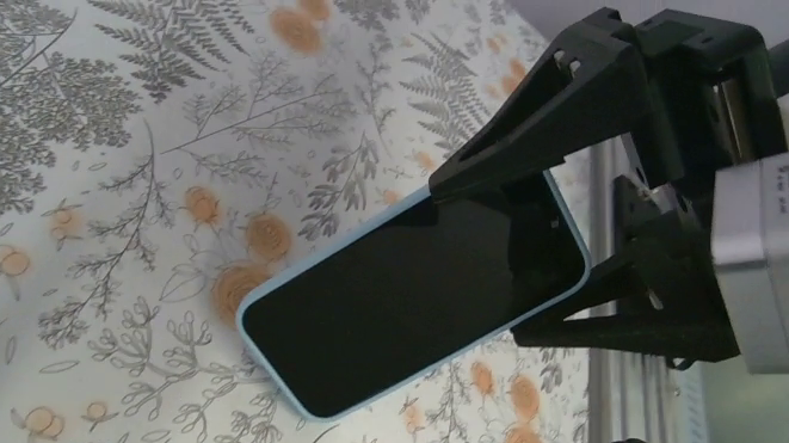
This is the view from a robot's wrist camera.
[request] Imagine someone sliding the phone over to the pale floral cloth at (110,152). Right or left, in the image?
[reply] Left
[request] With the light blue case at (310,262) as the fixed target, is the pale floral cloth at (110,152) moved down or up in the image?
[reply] Down
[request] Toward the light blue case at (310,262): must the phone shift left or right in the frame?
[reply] Left
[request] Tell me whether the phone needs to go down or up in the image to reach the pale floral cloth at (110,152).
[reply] Up
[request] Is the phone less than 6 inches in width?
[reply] Yes
